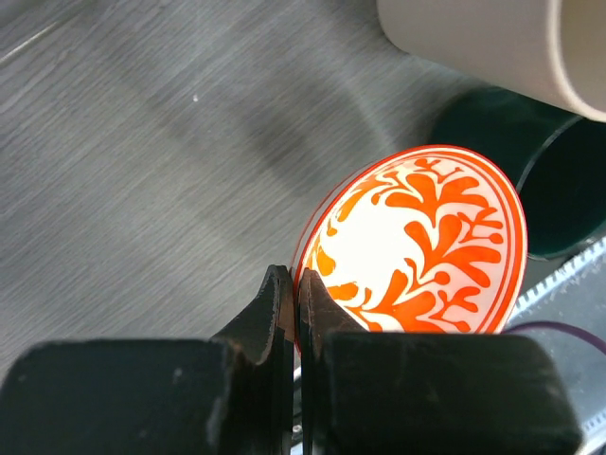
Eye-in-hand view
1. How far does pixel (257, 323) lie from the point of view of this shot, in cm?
~8.7 cm
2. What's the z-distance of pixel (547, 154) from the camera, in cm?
~24.8 cm
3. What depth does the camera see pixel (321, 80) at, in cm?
~21.3 cm
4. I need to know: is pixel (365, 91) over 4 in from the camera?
yep
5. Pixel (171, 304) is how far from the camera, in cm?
~25.3 cm
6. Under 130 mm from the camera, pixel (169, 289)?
nope
